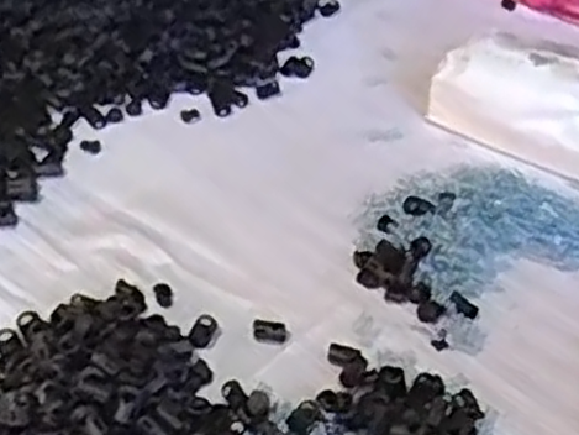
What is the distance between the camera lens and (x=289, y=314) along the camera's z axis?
0.56 m

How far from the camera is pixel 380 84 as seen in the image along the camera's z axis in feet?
2.46

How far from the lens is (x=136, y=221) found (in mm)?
626

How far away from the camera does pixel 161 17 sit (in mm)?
763

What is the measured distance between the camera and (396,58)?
78.9 centimetres

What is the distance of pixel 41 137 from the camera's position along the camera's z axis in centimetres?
68.6

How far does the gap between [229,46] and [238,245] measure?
0.22 m

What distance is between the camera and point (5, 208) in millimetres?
629

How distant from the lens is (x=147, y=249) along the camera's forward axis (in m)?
0.60

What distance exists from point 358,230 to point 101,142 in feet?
0.69

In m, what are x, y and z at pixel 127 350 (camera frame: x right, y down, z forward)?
(-0.090, 0.075, 0.506)

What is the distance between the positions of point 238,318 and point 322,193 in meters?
0.14

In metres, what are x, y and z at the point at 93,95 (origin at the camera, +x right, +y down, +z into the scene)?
(-0.153, -0.094, 0.734)

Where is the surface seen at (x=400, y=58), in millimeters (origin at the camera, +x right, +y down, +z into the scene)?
(97, -136, 789)

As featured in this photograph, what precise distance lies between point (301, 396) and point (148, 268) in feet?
0.47

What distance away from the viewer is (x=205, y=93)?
739 mm
